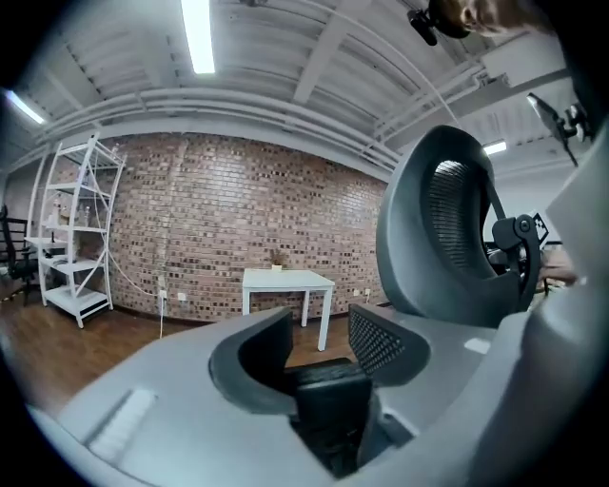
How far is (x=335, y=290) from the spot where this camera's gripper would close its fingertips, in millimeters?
2199

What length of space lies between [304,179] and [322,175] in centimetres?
29.3

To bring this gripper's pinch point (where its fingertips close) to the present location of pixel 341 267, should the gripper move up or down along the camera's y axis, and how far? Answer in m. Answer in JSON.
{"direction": "down", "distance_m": 0.327}

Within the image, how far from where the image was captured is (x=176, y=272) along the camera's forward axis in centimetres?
132.2

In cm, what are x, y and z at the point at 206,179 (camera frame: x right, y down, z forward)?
(-119.3, -76.8, 143.3)

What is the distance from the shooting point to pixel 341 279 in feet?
7.157

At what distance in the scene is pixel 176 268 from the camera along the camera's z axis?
52.09 inches

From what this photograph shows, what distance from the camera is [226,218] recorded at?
154.8 cm

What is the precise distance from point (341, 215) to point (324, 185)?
52.1 cm

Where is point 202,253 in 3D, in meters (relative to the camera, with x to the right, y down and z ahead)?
(-1.195, 0.118, 1.448)

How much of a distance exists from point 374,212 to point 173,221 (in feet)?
9.839

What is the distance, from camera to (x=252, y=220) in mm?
1667

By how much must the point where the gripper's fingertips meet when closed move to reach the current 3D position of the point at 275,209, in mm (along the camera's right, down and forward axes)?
(-393, -481, 1662)

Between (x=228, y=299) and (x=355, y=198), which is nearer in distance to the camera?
(x=228, y=299)

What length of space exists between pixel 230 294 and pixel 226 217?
0.927 meters

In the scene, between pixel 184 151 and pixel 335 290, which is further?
pixel 335 290

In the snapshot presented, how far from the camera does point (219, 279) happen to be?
152.3cm

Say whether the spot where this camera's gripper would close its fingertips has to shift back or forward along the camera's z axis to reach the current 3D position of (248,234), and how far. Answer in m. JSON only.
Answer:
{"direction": "forward", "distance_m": 1.542}

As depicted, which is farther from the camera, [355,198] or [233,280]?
[355,198]

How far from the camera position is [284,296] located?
176.9 centimetres

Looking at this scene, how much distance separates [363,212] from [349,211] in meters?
0.295

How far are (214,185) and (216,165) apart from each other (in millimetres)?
267

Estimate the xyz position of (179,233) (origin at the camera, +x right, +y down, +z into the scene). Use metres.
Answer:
(-1.453, -0.113, 1.337)

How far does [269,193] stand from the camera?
1737 mm

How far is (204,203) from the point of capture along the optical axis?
4.721ft
